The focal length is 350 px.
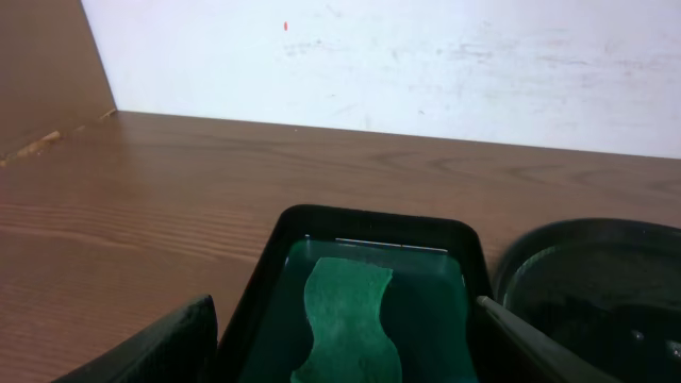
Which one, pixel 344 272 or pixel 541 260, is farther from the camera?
pixel 541 260

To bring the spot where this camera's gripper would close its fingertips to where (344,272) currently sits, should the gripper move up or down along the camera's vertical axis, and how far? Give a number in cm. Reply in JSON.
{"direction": "down", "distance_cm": 3.3}

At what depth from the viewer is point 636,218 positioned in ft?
1.383

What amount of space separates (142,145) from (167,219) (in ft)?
0.747

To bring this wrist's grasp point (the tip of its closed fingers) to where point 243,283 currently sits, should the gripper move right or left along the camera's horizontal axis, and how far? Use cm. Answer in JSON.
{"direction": "left", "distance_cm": 9.1}

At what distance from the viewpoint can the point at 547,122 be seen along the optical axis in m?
0.554

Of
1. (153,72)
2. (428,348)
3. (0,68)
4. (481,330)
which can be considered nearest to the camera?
(481,330)

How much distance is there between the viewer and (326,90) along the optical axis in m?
0.569

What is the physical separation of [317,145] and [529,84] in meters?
0.341

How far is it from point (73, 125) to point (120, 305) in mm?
450

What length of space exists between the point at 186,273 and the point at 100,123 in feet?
1.504

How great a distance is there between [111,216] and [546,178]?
57.3cm

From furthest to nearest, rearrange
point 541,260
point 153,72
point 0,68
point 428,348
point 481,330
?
point 153,72, point 0,68, point 541,260, point 428,348, point 481,330

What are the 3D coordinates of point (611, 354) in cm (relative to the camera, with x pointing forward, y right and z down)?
(26.0, 20.4, 12.4)

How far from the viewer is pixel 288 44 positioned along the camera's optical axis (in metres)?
0.537

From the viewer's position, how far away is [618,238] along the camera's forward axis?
37.1 centimetres

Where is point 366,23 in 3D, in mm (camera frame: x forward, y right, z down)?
(508, 34, -248)

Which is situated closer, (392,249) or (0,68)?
(392,249)

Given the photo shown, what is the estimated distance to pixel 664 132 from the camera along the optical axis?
54.2cm

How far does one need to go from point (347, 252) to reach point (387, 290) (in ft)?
0.210

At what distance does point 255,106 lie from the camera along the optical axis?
601 millimetres

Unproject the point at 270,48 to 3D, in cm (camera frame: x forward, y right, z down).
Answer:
(54.5, -11.5, -22.7)

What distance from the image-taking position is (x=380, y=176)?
48.8 cm

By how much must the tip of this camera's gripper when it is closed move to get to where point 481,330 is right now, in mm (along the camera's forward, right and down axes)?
(-4, 37, 3)

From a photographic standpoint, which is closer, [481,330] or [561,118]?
[481,330]

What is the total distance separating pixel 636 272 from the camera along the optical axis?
334 mm

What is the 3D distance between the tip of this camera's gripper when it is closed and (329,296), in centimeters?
17.9
